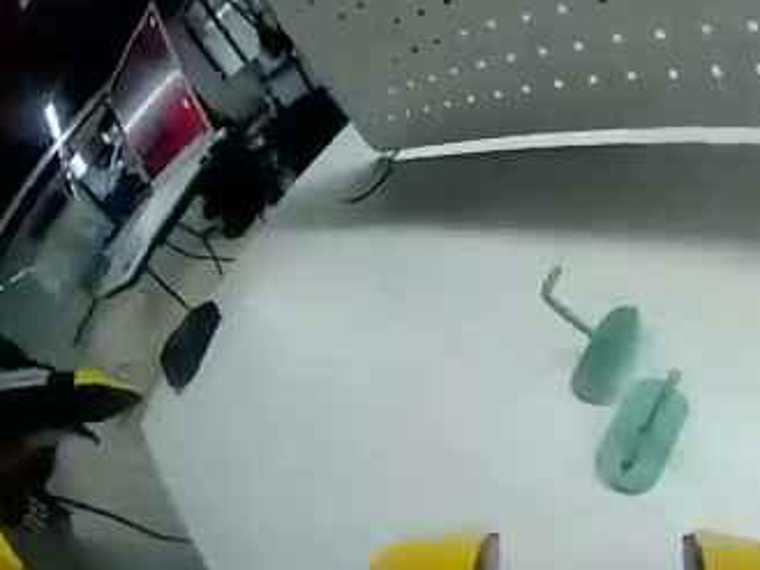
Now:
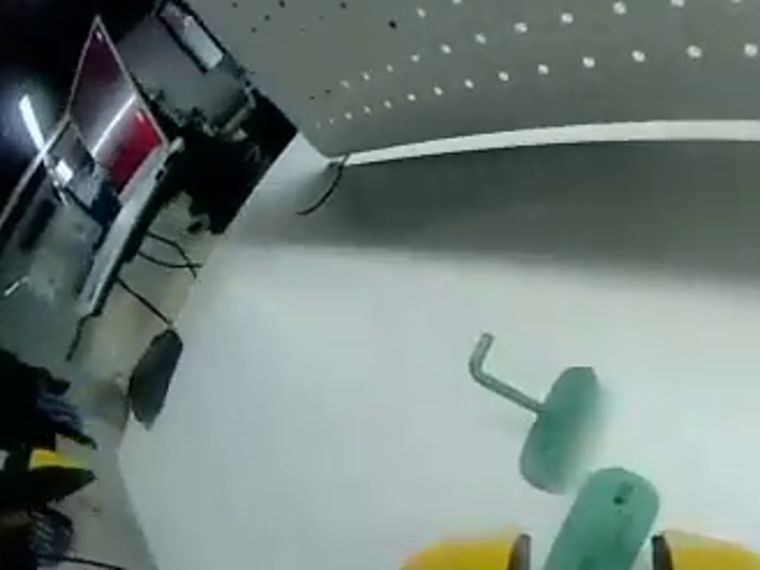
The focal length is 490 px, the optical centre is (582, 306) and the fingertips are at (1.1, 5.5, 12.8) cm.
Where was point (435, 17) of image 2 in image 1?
[498, 29]
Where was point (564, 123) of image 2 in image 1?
[603, 127]
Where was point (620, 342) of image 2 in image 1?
[661, 298]
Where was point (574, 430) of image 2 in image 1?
[621, 353]
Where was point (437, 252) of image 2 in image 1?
[488, 228]
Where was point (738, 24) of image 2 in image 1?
[753, 48]
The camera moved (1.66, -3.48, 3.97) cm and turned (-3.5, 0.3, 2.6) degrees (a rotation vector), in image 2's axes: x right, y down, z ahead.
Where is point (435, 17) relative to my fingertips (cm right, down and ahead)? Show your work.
Same point in image 1: (498, 29)
Lens distortion: too large to triangulate
Depth by eye ~ 20.9 cm
Right of the camera ~ -7.5 cm
Down from the camera ~ -14.7 cm
Offset = (right, down, depth) - fingertips = (-7.5, -14.7, 20.9) - (1.1, 5.5, 12.8) = (-8.6, -20.2, 8.1) cm
Would the fingertips close on that exact spot? no
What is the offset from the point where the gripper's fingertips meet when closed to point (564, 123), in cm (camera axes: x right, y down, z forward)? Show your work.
Same point in image 1: (603, 127)
Lens distortion: too large to triangulate
Depth by eye ~ 25.3 cm
Right of the camera ~ -1.0 cm
Down from the camera ~ -10.0 cm
Offset = (right, down, depth) - fingertips = (-1.0, -10.0, 25.3) - (1.1, 5.5, 12.8) = (-2.1, -15.5, 12.5) cm
Would the fingertips close on that exact spot? no
